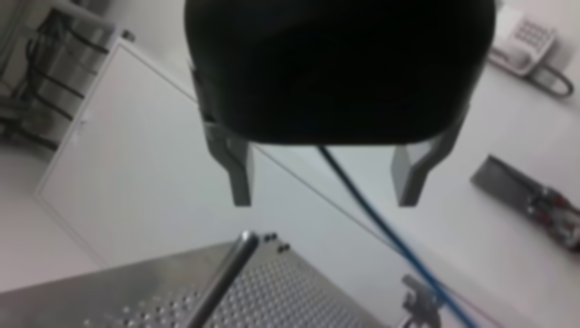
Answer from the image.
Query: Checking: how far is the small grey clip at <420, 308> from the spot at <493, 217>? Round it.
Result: I'd say 0.9 m.
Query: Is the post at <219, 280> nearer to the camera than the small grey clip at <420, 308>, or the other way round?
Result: The post is nearer.
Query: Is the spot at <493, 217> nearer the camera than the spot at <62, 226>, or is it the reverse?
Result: It looks like the spot at <493, 217> is nearer.
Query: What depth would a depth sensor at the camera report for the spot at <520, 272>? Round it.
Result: Close to 1.2 m.
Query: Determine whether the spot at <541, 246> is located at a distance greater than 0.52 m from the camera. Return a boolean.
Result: True
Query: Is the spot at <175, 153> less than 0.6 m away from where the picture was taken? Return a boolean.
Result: False
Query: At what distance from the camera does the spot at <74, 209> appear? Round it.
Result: It's roughly 1.5 m from the lens.
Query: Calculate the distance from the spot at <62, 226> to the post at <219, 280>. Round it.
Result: I get 1.6 m.
